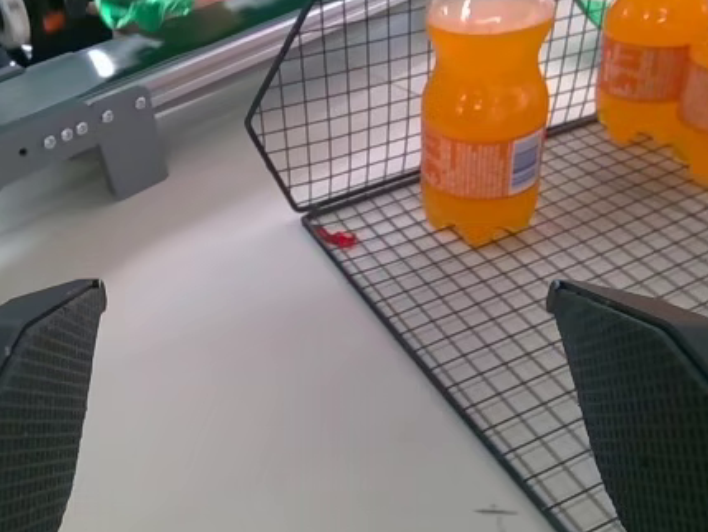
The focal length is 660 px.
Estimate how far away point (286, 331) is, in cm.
31.3
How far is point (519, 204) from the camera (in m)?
0.33
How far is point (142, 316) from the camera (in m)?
0.34
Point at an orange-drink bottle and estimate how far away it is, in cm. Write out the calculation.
Position in the image: (490, 17)
Opposite edges: (432, 72), (543, 78)
Apparent size = √((543 - 432)² + (78 - 72)²) = 111 px
Real size ≈ 5.0 cm
Distance from the camera = focal length · real size / apparent size = 660 · 5.0 / 111 = 29.7 cm
